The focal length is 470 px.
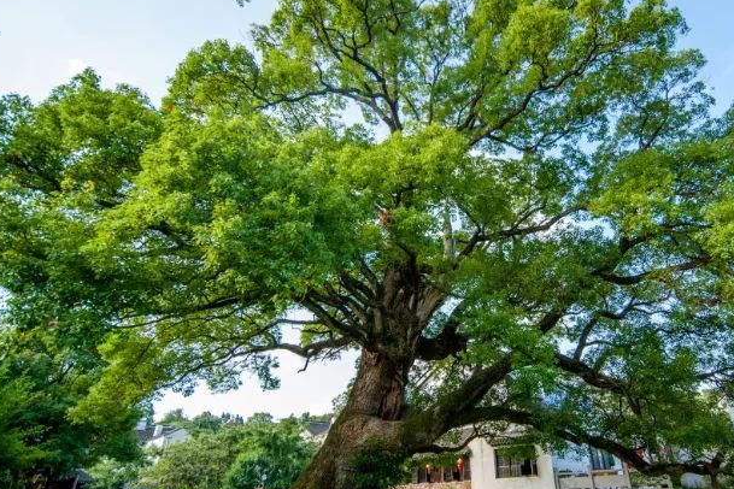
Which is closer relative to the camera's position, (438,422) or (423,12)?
(438,422)

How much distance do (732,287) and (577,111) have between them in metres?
5.55

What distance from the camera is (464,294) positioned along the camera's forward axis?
9420 mm

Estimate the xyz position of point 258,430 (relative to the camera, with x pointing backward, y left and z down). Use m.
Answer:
(-24.70, 4.82, 8.96)

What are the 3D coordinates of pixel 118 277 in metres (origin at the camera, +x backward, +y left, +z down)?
(-6.93, 3.10, 0.40)

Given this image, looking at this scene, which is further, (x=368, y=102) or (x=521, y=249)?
(x=368, y=102)

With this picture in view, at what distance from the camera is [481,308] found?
8325 millimetres

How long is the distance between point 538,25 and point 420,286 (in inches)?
269

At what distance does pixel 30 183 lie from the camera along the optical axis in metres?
8.51

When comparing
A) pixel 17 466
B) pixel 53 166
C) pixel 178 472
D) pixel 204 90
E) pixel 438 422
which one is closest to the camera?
pixel 53 166

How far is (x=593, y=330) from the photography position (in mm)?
10592

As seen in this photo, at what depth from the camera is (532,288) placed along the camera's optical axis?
29.0ft

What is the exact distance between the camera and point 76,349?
24.0ft

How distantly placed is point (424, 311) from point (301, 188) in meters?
5.55

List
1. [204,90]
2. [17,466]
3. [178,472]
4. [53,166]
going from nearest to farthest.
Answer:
[53,166] → [204,90] → [17,466] → [178,472]

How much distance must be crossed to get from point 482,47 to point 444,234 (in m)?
4.92

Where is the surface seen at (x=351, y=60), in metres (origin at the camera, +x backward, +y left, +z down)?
(-13.07, 0.28, -5.17)

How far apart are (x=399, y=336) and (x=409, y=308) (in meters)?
0.87

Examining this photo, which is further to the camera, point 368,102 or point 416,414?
point 368,102

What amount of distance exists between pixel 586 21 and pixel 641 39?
55.4 inches

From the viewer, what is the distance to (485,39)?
11379 millimetres

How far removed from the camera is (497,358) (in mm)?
8480

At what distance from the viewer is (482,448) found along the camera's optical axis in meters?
20.0
